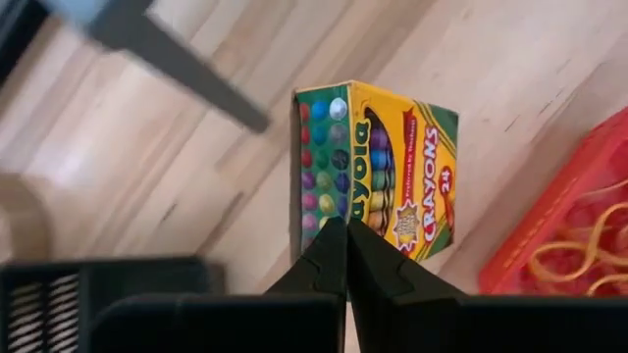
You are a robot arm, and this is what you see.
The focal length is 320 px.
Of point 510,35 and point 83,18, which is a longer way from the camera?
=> Of the pair point 510,35 and point 83,18, the one farther out is point 510,35.
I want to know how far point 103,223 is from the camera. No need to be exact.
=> The estimated depth of point 103,223 from the camera is 10 inches.
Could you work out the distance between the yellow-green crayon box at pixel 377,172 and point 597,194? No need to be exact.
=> In the real scene, the yellow-green crayon box at pixel 377,172 and point 597,194 are separated by 7 inches, point to point.
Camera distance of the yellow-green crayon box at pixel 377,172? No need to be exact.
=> The distance between the lens and the yellow-green crayon box at pixel 377,172 is 5 inches.
